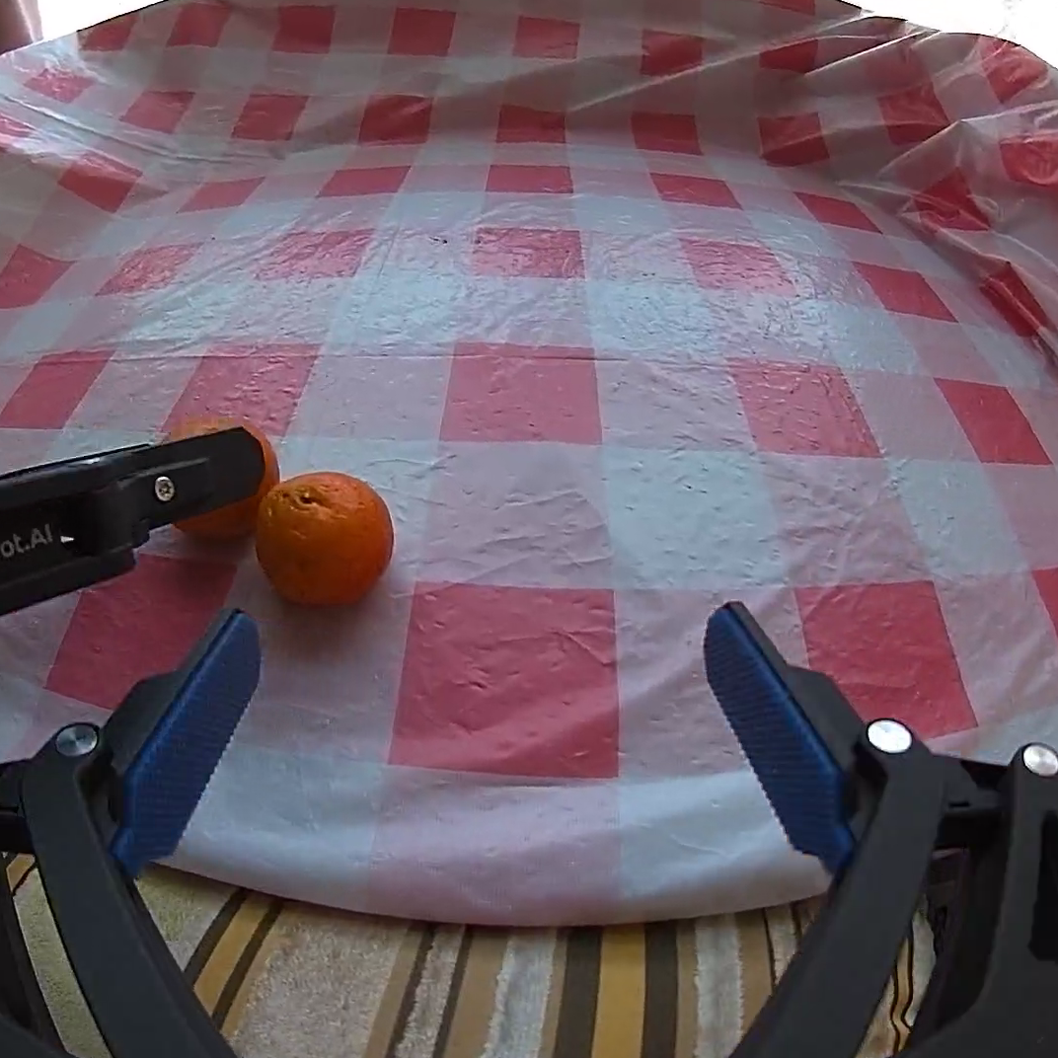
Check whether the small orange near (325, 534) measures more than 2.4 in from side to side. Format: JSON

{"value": false}

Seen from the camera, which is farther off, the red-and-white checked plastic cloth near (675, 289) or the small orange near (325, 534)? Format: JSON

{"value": "red-and-white checked plastic cloth"}

